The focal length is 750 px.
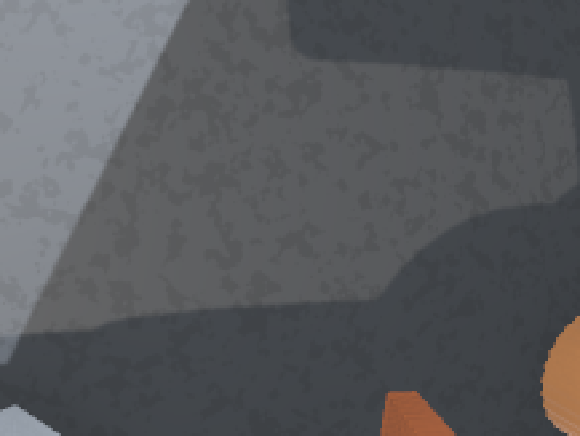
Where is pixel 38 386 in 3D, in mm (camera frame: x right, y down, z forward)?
(-38, 26, 109)

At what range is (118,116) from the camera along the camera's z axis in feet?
0.357

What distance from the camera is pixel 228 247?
0.117 meters

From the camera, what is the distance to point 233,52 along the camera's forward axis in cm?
11.4

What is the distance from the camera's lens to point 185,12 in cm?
11.1

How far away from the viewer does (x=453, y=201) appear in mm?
129

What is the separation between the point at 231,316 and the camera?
0.387 ft

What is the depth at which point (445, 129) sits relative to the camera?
127mm

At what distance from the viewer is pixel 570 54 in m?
0.134

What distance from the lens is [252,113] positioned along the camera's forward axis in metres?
0.116
